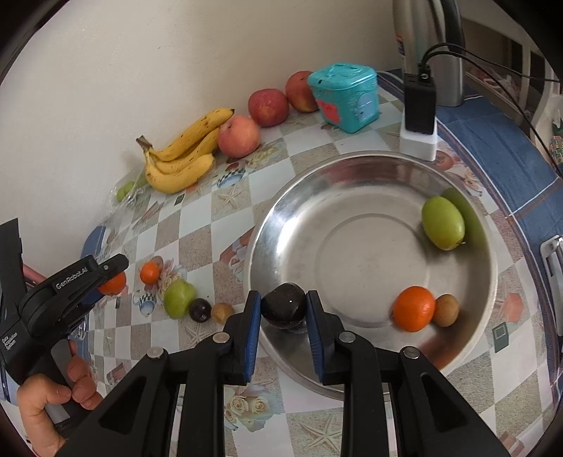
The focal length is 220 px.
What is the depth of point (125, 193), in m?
0.456
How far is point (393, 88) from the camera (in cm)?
28.9
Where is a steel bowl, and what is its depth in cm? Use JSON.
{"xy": [352, 183], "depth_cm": 22.5}
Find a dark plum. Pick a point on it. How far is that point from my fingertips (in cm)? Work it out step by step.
Where the fingertips would meet: pixel (282, 301), depth ≈ 12.9 cm
Dark plum: pixel (283, 305), depth ≈ 11.4 cm
Ahead = object depth - fingertip depth = 11.4 - 12.9 = -1.5 cm
Right of the fingertips ≈ 0.1 cm
Down from the fingertips ≈ -0.2 cm
Total distance = √(ahead² + right² + down²) = √((-1.5)² + 0.1² + (-0.2)²) = 1.5 cm
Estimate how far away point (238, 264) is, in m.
0.251
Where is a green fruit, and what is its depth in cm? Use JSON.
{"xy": [442, 222], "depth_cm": 14.6}
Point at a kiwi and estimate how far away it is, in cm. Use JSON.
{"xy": [445, 310], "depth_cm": 12.7}
